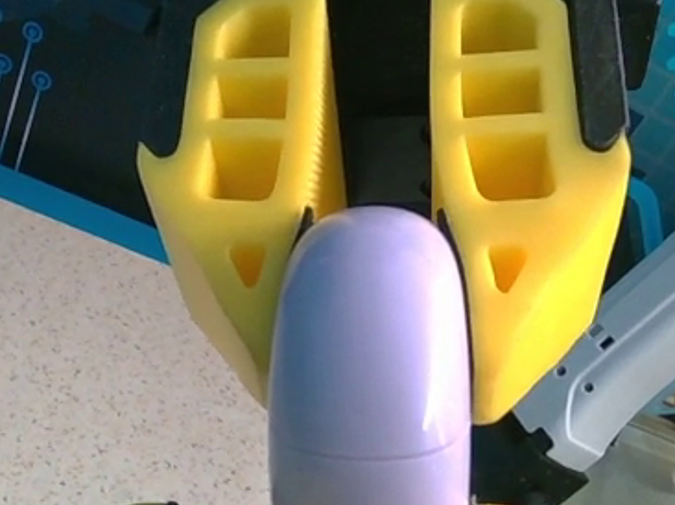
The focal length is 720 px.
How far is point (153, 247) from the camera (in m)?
0.695
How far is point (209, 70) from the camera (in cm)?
10.6
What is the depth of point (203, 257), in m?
0.095
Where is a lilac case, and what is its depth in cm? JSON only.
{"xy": [375, 410], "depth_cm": 6.9}
